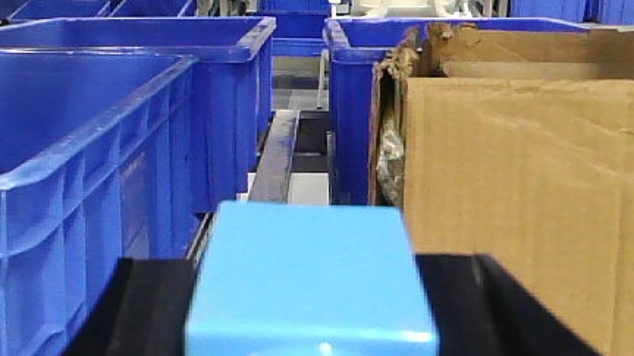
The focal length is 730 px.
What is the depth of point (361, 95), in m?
0.711
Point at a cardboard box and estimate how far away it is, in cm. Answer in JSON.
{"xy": [618, 194], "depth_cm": 36.3}
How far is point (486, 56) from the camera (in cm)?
66.4
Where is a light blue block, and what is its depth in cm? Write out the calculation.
Position in the image: (311, 334)
Edges: (185, 345), (436, 345)
Span in pixels = 436 - 185 = 251 px
Actual span ~ 2.9 cm
Depth = focal length * actual span / span in pixels = 730 * 2.9 / 251 = 8.4 cm
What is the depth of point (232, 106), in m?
0.697
